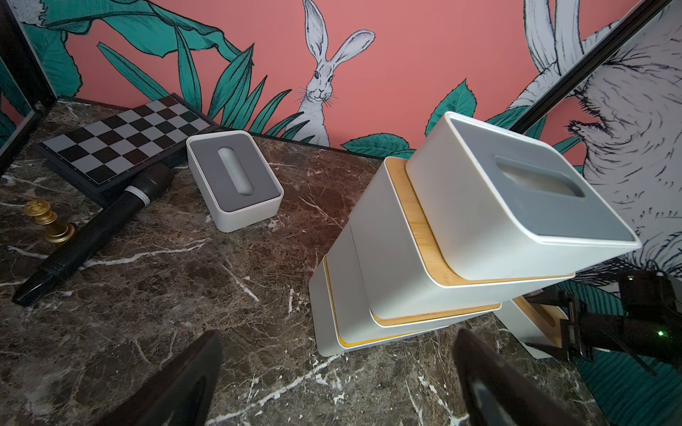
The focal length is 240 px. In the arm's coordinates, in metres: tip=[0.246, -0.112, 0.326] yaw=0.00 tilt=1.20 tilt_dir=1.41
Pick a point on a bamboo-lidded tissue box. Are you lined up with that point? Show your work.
Bamboo-lidded tissue box: pixel (519, 219)
Going straight down, the gripper lands at: (247, 398)
Offset right in the picture ~ 0.109 m
Offset up in the picture ~ 0.065 m
Picture right, in the arm's axes = (cos(yaw), sin(yaw)) = (cos(0.00), sin(0.00)) = (1.000, 0.000)
Picture up, in the arm's axes = (-sin(yaw), cos(yaw)) = (0.000, 1.000)
Move = offset right * picture right + offset up * picture up = 0.109 * (1.000, 0.000) + 0.065 * (0.000, 1.000) = (0.109, 0.065) m
New position = tip + move = (0.246, -0.112) + (0.109, 0.065) = (0.355, -0.047) m
Distance to move = sqrt(0.109**2 + 0.065**2) = 0.127 m
Lined up (within 0.02 m)? 0.127 >= 0.02, so no
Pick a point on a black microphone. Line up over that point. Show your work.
Black microphone: pixel (152, 181)
Going straight down, the gripper lands at: (247, 398)
Offset right in the picture ~ -0.216 m
Offset up in the picture ~ 0.264 m
Picture right, in the arm's axes = (cos(yaw), sin(yaw)) = (cos(0.00), sin(0.00)) = (1.000, 0.000)
Picture up, in the arm's axes = (-sin(yaw), cos(yaw)) = (0.000, 1.000)
Move = offset right * picture right + offset up * picture up = -0.216 * (1.000, 0.000) + 0.264 * (0.000, 1.000) = (-0.216, 0.264) m
New position = tip + move = (0.246, -0.112) + (-0.216, 0.264) = (0.030, 0.152) m
Distance to move = sqrt((-0.216)**2 + 0.264**2) = 0.341 m
Lined up before the move (within 0.02 m)? 0.341 >= 0.02, so no
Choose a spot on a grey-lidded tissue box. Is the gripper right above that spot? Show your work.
Grey-lidded tissue box: pixel (242, 192)
Going straight down, the gripper lands at: (247, 398)
Offset right in the picture ~ -0.076 m
Offset up in the picture ~ 0.275 m
Picture right, in the arm's axes = (cos(yaw), sin(yaw)) = (cos(0.00), sin(0.00)) = (1.000, 0.000)
Picture up, in the arm's axes = (-sin(yaw), cos(yaw)) = (0.000, 1.000)
Move = offset right * picture right + offset up * picture up = -0.076 * (1.000, 0.000) + 0.275 * (0.000, 1.000) = (-0.076, 0.275) m
New position = tip + move = (0.246, -0.112) + (-0.076, 0.275) = (0.170, 0.163) m
Distance to move = sqrt((-0.076)**2 + 0.275**2) = 0.285 m
Lined up (within 0.02 m)? 0.285 >= 0.02, so no
